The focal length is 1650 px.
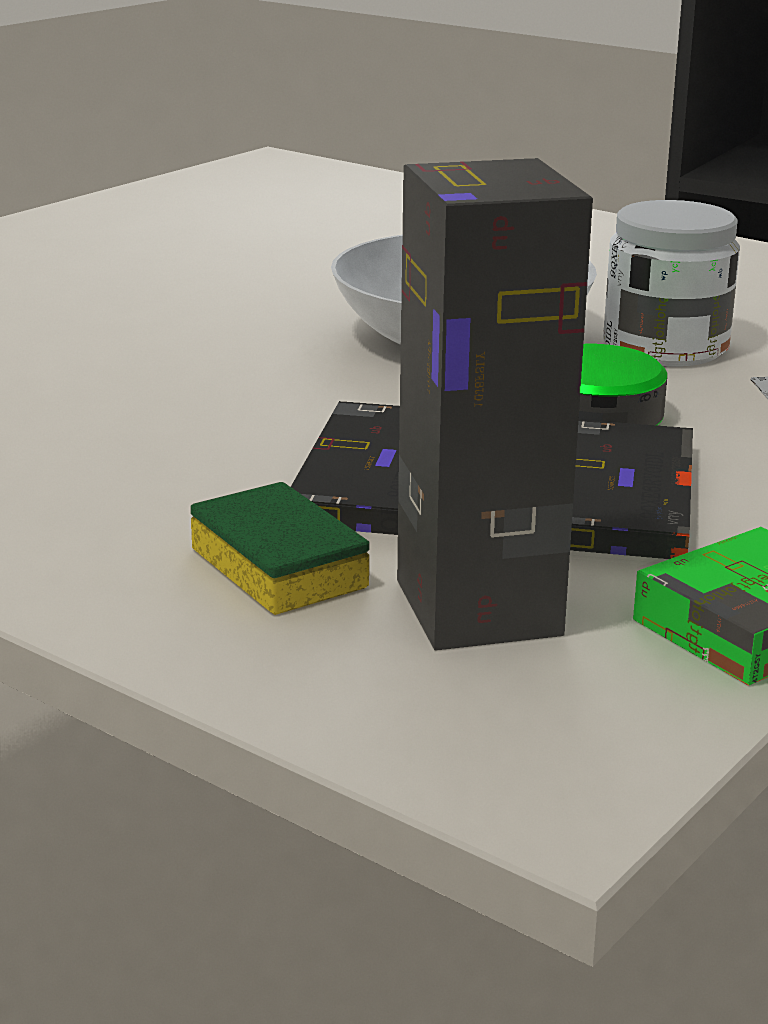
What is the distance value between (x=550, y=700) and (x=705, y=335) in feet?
1.49

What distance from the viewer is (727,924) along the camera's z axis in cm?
152.9

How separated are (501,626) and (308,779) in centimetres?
14.0

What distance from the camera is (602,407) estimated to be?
99.3 cm

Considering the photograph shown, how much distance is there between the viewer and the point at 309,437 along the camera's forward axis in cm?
100.6

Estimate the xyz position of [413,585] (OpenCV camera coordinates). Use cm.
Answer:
(1.4, 3.6, 80.1)

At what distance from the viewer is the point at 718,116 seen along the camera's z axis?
2113 mm

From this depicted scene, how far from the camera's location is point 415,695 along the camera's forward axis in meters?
0.74

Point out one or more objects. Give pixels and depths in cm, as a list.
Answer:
- sponge [280, 547]: 81.0 cm

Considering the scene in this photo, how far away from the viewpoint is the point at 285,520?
0.84 meters

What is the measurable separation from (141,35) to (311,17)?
75.3 centimetres

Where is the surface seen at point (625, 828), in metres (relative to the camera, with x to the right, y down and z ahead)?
(0.095, 0.125, 0.649)

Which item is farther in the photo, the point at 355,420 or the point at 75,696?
the point at 355,420

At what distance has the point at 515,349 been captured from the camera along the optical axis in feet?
2.35

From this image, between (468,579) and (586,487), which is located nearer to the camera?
(468,579)

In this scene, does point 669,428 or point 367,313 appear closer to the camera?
point 669,428

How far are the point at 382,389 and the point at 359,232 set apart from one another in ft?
1.24

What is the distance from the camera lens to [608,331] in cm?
114.3
